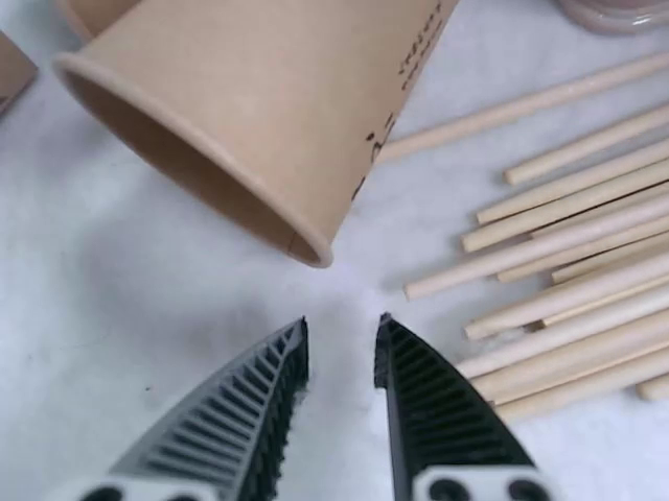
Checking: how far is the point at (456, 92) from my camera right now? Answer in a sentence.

I'd say 14.2 centimeters.

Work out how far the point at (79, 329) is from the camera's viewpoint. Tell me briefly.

Depth: 14.2 centimeters.

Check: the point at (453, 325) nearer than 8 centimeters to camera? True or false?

false

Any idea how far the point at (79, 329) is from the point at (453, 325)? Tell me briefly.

Best guess: 10.9 centimeters.

